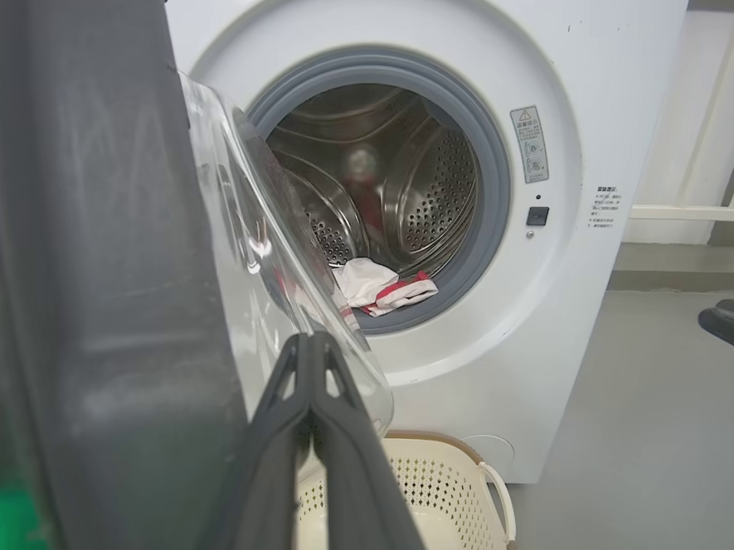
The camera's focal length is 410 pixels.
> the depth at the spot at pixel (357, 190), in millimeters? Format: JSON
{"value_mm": 777}
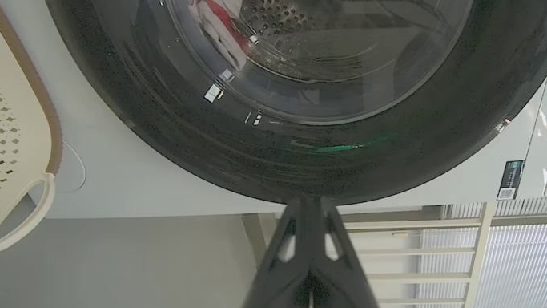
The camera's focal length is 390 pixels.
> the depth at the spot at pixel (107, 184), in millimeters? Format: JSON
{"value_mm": 523}
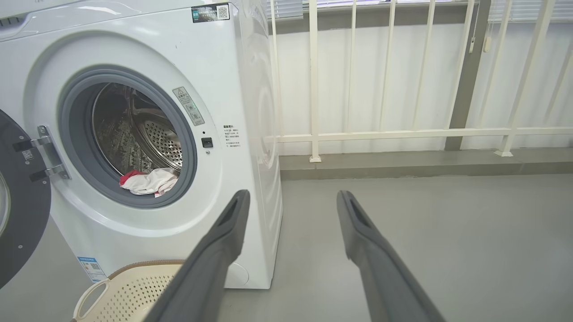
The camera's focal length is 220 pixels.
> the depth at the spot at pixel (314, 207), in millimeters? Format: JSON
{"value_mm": 928}
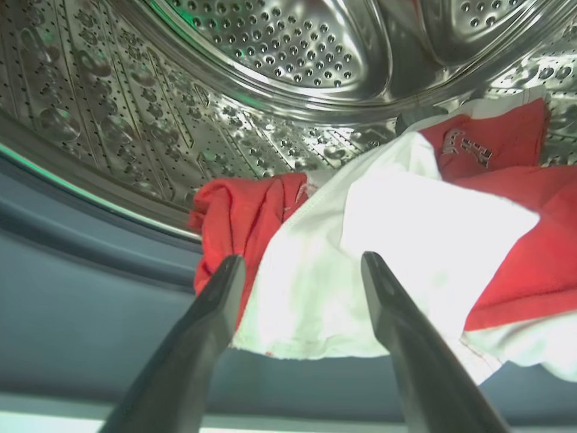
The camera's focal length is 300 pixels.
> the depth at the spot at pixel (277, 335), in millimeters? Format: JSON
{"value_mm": 122}
